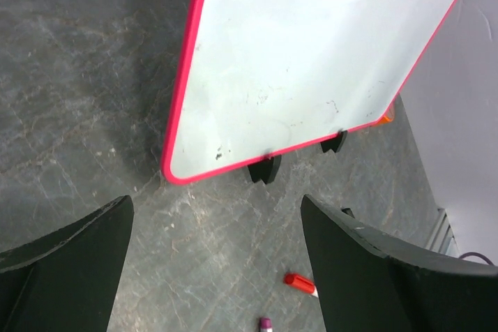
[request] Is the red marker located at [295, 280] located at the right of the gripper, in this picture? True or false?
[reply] true
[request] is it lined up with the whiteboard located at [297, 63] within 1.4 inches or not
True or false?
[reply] false
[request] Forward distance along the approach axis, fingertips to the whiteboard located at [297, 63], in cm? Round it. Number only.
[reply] 13
